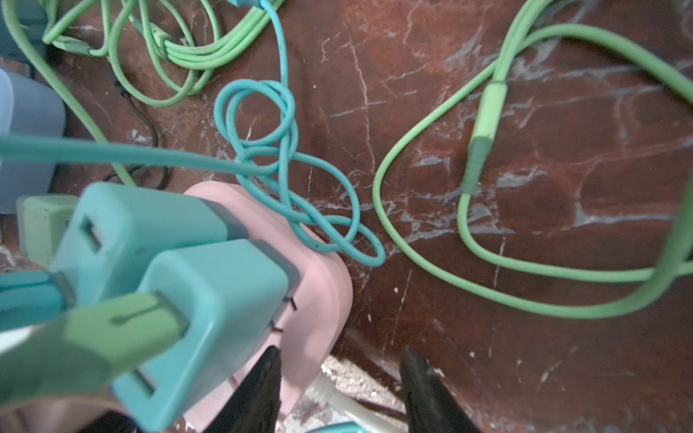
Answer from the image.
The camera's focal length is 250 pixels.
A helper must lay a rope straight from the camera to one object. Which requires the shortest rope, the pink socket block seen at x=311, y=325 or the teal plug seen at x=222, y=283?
the teal plug
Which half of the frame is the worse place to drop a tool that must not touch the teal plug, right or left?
left
